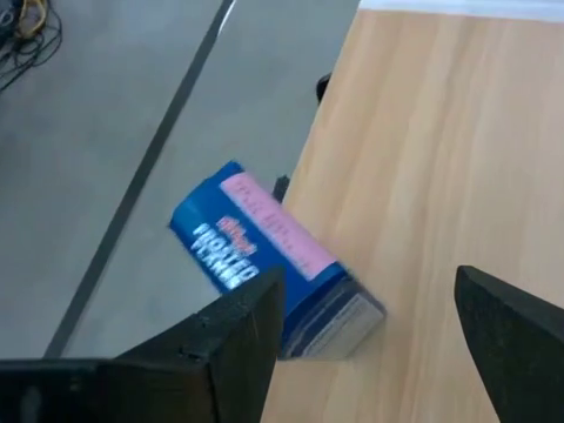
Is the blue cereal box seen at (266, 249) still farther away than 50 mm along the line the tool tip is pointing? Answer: No.
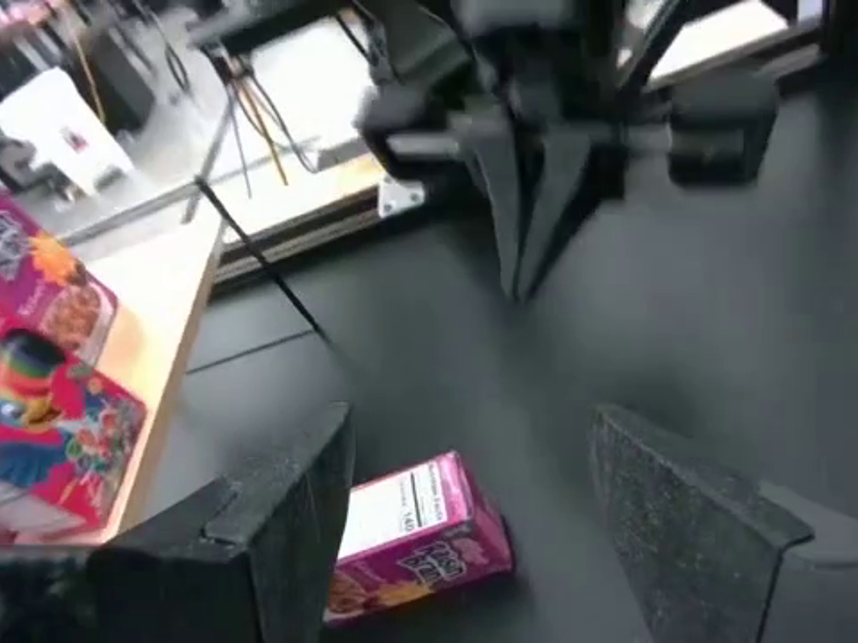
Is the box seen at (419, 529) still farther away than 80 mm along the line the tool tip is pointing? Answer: Yes.
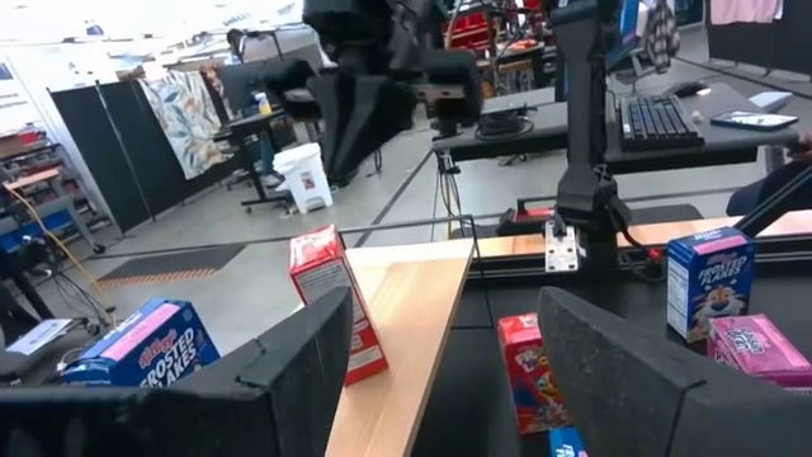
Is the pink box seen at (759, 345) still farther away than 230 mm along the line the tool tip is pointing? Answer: No.
